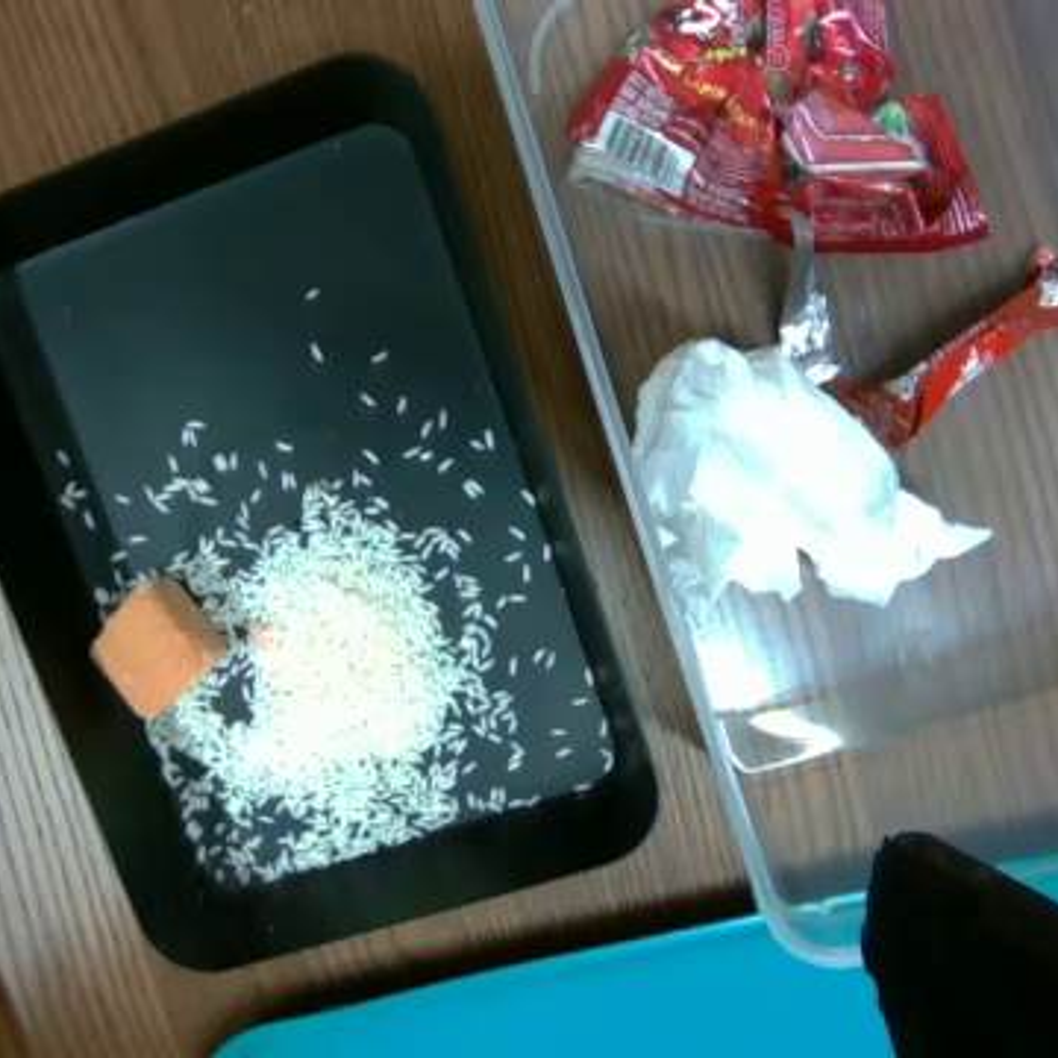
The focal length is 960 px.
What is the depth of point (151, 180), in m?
0.32
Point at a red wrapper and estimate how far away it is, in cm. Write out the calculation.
Position in the image: (730, 60)
Endpoints: (571, 126), (950, 126)
Span in pixels = 950 - 571 = 379 px
Actual span ~ 11.4 cm
Depth = focal length * actual span / span in pixels = 960 * 11.4 / 379 = 28.9 cm
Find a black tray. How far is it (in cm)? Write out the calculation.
Position in the image: (104, 307)
Endpoints: (133, 142), (440, 908)
Span in pixels = sqrt((440 - 133)**2 + (908 - 142)**2) = 825 px
Actual span ~ 27.6 cm
Depth = focal length * actual span / span in pixels = 960 * 27.6 / 825 = 32.1 cm
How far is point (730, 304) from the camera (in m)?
0.32
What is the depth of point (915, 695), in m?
0.34
